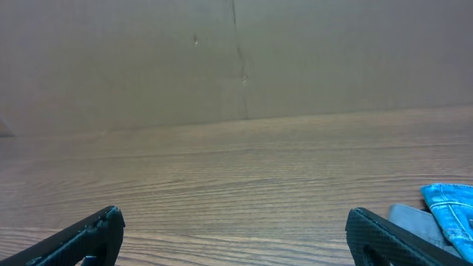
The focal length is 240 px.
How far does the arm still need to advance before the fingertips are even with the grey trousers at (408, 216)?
Roughly 0.139 m ahead of the tips.

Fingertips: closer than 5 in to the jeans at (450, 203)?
No

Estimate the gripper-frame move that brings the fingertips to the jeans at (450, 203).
The gripper should go 0.246 m right, 0.116 m down and 0.143 m forward.

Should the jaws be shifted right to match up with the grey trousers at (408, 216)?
Yes

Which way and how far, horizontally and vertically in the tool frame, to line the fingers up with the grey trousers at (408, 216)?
It's 0.200 m right and 0.132 m down.

